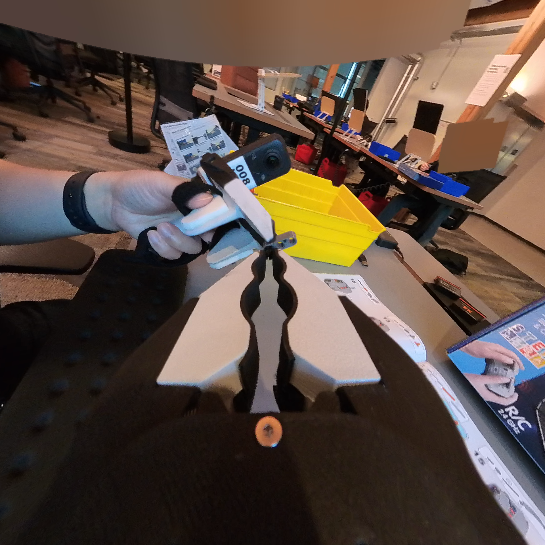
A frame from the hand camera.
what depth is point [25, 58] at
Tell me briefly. Somewhere near 201.8 cm.
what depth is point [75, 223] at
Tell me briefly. Somewhere near 23.7 cm.
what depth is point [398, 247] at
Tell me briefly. Somewhere near 60.8 cm.
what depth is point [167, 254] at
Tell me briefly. Somewhere near 22.4 cm.
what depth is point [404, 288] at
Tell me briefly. Somewhere near 48.1 cm.
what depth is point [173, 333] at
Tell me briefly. Somewhere near 7.9 cm.
